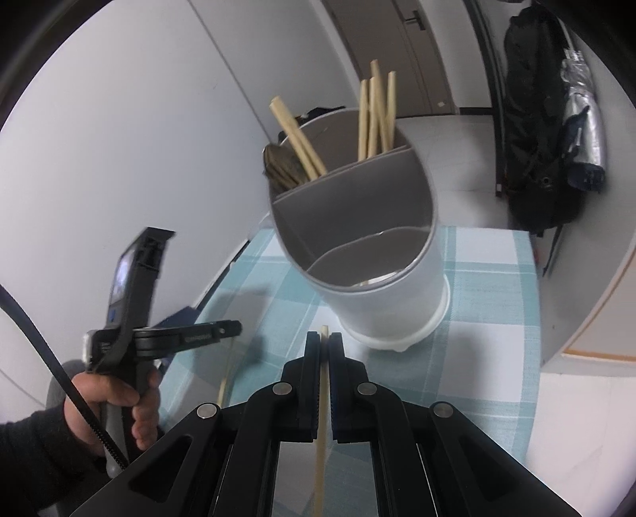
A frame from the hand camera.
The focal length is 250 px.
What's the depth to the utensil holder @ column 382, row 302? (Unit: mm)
153 mm
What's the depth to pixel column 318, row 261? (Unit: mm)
161 mm
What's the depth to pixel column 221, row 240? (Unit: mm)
1068 mm
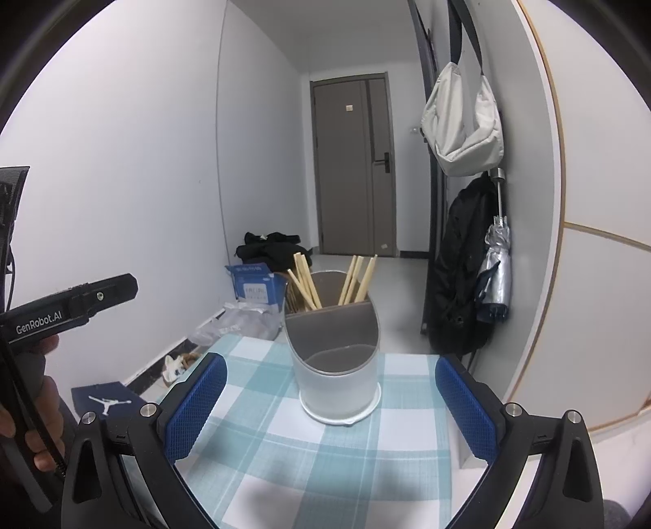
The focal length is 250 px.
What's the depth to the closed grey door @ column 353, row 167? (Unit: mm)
2382 mm
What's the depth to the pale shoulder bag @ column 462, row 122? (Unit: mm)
436 mm
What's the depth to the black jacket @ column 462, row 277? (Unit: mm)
522 mm
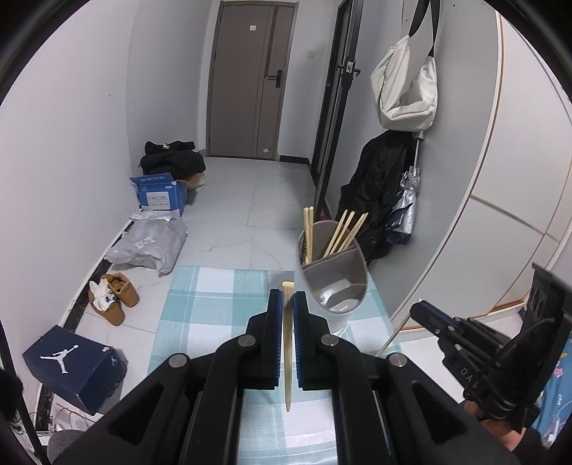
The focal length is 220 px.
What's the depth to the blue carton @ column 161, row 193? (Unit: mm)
1171 mm
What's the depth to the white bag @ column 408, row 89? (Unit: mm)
436 mm
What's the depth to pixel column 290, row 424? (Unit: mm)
237 mm
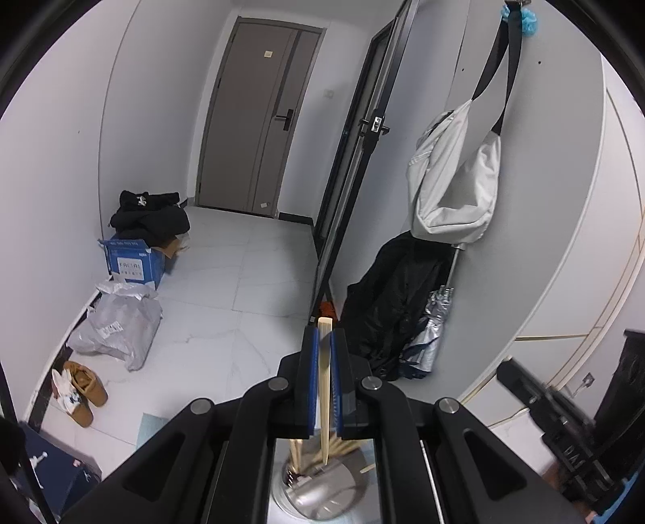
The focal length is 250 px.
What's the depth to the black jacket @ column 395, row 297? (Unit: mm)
503 mm
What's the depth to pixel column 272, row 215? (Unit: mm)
2423 mm
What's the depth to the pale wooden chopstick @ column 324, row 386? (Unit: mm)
124 mm
